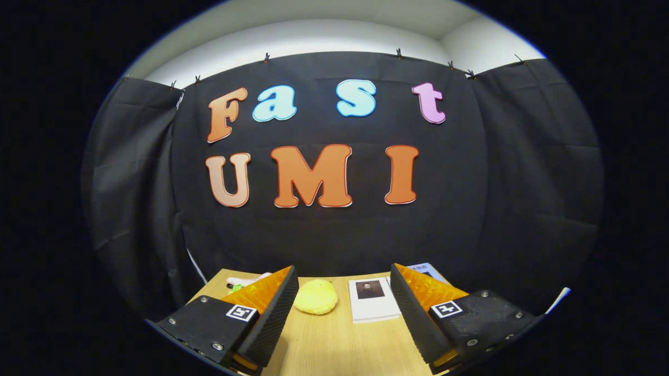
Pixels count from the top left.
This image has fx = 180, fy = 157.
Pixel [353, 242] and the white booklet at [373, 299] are 13.5 inches apart.
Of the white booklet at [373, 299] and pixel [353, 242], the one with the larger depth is pixel [353, 242].
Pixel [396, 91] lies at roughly 29.0 inches from the camera.
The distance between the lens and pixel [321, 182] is 30.9 inches.
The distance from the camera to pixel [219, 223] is 32.4 inches.
